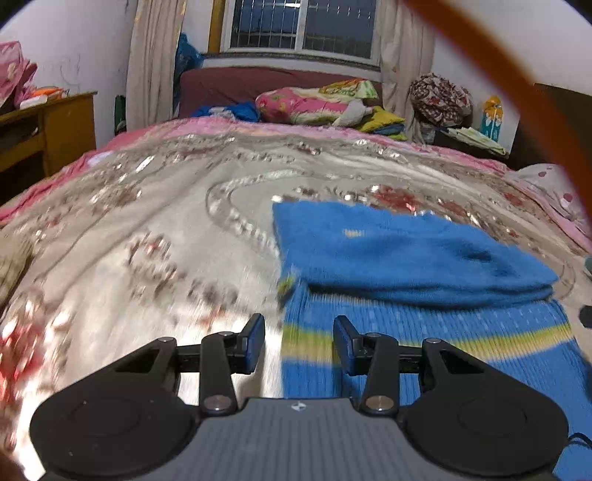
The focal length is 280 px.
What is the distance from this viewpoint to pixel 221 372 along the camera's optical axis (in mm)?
73

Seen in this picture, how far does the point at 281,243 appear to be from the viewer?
0.827 ft

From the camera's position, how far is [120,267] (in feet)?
0.727

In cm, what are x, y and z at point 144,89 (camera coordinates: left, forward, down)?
(116.9, 158.3, -127.3)

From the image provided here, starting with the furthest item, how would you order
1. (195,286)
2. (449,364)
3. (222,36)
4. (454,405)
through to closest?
1. (222,36)
2. (195,286)
3. (449,364)
4. (454,405)

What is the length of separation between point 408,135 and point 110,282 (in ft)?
6.752

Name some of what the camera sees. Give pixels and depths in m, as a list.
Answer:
- blue knit sweater [407, 259]: 0.246 m

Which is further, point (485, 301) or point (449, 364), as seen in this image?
point (485, 301)

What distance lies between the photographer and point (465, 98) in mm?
1460

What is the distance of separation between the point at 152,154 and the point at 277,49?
1943 mm

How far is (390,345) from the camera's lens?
0.300 ft

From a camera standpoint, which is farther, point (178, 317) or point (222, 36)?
point (222, 36)

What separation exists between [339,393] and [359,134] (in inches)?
45.14

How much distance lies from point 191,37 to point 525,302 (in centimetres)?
259.8

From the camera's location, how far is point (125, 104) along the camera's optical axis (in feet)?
5.222

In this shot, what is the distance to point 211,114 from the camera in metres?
1.649

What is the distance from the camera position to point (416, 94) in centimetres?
164.7

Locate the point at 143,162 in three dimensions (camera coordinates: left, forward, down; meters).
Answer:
(0.345, 0.520, -0.208)
